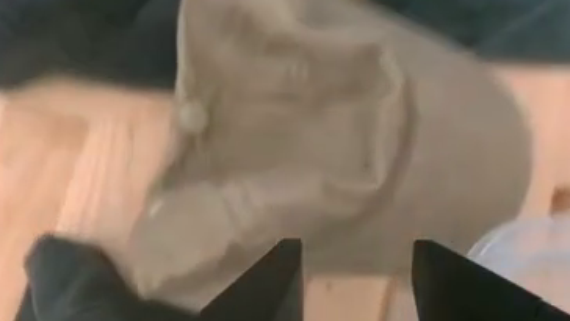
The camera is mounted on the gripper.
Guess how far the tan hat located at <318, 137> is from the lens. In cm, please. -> ~24.3 cm.
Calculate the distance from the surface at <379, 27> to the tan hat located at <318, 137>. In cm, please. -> ~6.0 cm.
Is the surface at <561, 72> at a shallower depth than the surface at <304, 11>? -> Nope.
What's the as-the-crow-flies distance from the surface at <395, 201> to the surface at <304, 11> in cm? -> ~9.5 cm.
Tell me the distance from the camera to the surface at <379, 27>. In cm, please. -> ~24.2 cm.
